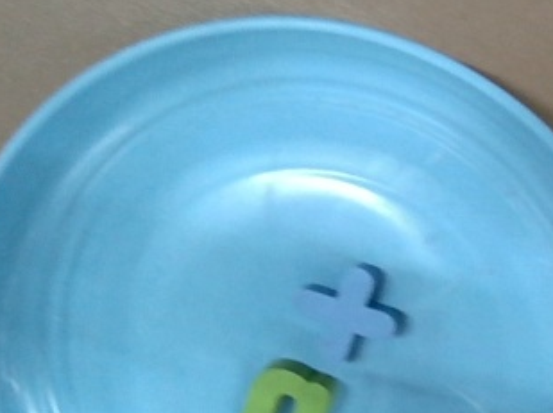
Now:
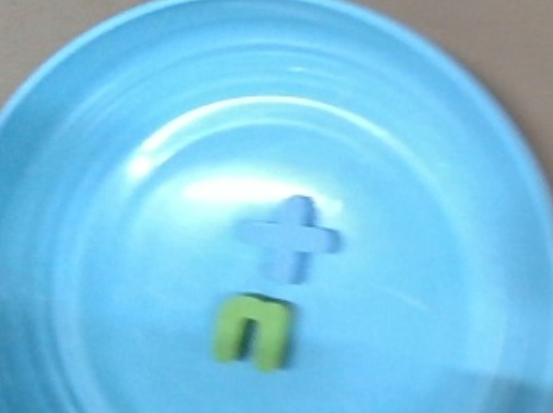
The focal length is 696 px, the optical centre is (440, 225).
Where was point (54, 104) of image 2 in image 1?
[86, 119]
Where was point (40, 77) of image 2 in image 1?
[71, 90]
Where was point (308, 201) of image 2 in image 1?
[375, 274]
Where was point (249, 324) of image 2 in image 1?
[286, 400]
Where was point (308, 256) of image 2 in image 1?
[366, 339]
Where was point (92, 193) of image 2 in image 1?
[122, 223]
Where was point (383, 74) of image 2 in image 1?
[490, 148]
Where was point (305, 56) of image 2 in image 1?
[396, 107]
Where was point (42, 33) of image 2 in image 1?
[79, 14]
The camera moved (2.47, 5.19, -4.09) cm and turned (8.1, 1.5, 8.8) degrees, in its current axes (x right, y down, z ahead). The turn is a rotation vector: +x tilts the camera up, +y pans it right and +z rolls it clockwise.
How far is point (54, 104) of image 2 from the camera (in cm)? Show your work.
Same point in image 1: (86, 119)
Lens distortion: small
Corrected for the turn = (86, 119) rotated by (-8.1, -1.5, -8.8) degrees = (60, 274)
Shift in y = 274 - 104 = 170 px
Pixels from centre = 274 - 225 = 49 px
Depth = (focal length * move down - pixels from centre * move ahead) / shift = (696 * 5.19 - 49 * (-4.09)) / 170 = (3612.24 - (-200.41)) / 170 = 3812.65 / 170 = 22.4 cm
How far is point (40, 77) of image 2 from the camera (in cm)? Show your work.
Same point in image 1: (71, 90)
Lens distortion: small
Corrected for the turn = (71, 90) rotated by (-8.1, -1.5, -8.8) degrees = (43, 248)
Shift in y = 248 - 77 = 171 px
Pixels from centre = 248 - 225 = 23 px
Depth = (focal length * move down - pixels from centre * move ahead) / shift = (696 * 5.19 - 23 * (-4.09)) / 171 = (3612.24 - (-94.07)) / 171 = 3706.31 / 171 = 21.7 cm
